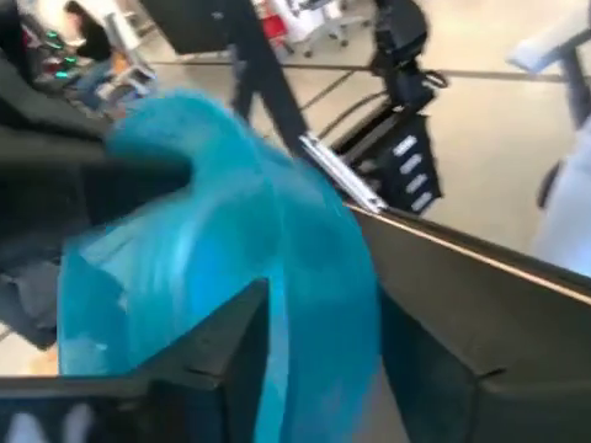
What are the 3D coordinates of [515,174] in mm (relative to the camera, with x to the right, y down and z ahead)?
(930, -201, 1705)

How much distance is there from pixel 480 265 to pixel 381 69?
15.68 inches

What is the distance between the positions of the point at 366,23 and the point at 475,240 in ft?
11.95

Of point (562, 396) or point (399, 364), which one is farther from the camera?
point (399, 364)

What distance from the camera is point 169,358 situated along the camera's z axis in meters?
0.06

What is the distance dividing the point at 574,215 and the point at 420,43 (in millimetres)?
417

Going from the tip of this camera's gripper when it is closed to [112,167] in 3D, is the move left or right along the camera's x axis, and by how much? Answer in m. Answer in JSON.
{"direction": "left", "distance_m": 0.065}

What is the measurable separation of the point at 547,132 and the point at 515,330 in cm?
180.0

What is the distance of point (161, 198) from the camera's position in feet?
0.45

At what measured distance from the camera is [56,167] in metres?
0.12

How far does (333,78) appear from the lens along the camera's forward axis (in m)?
3.10

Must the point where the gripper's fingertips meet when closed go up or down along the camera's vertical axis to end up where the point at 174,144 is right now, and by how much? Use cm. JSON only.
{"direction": "up", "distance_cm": 4.7}

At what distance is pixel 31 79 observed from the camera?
185 millimetres

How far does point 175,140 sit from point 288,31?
3.86 metres

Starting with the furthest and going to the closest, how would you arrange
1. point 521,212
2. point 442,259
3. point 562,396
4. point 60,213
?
point 521,212, point 442,259, point 60,213, point 562,396

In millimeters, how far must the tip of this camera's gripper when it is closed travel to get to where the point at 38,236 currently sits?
93

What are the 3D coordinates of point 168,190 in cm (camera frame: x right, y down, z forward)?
(-4.4, -1.1, 13.6)

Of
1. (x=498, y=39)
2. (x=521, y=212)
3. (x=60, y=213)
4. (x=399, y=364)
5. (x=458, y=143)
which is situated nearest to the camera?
(x=399, y=364)

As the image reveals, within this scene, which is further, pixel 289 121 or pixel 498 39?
pixel 498 39

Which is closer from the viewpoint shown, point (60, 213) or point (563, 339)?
point (60, 213)

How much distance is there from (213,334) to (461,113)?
2408mm

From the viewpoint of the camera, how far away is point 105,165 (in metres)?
0.12

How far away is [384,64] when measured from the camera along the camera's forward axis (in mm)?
666

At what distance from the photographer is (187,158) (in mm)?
137

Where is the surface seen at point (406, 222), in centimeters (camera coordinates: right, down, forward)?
(14.4, 0.1, 52.2)

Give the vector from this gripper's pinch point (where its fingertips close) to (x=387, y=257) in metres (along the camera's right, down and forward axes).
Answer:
(0.104, 0.024, 0.379)

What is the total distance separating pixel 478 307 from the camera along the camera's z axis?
39.4 cm
